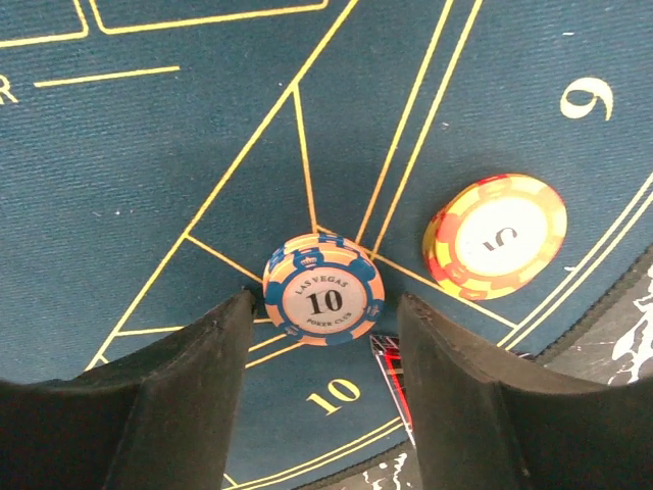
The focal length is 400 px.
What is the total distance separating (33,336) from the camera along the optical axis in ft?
0.515

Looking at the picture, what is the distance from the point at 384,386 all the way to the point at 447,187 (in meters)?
0.095

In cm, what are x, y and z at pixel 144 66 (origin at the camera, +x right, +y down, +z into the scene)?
(-5.0, -5.0, 10.8)

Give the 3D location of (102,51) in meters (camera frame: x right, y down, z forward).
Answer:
(-0.060, -0.053, 0.106)

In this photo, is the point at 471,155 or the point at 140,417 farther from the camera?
the point at 471,155

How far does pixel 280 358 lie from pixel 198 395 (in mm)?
78

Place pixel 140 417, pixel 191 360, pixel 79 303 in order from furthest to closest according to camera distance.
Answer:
pixel 79 303
pixel 191 360
pixel 140 417

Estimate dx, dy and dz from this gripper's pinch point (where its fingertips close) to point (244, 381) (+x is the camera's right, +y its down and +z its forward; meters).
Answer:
(-0.034, 0.037, 0.024)

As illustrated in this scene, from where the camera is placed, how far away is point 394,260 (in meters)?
0.142

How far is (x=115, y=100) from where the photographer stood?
112 mm

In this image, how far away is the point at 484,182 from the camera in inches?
4.50

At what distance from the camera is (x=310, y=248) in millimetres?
128

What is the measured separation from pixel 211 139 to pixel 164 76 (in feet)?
0.067

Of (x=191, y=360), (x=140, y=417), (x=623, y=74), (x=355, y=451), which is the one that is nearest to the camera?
(x=140, y=417)

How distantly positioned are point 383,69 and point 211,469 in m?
0.115

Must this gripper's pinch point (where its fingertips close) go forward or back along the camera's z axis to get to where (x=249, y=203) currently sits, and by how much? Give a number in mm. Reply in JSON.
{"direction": "back", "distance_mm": 19}

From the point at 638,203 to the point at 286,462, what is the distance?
0.192m

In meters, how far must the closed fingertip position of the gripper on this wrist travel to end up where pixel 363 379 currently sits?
0.048

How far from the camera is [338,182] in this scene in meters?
0.127

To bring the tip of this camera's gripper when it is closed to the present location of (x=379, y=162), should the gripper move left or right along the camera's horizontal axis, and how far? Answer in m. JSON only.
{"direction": "right", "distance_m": 0.018}

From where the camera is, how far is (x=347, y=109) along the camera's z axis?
115 millimetres

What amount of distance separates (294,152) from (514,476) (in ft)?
0.316

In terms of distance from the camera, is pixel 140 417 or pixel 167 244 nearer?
pixel 140 417

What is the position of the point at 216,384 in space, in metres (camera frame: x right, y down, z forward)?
(-0.029, 0.035, 0.104)

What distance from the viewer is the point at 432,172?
0.125 m

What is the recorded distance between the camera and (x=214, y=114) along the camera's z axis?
11.5cm

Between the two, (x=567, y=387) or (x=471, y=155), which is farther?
(x=471, y=155)
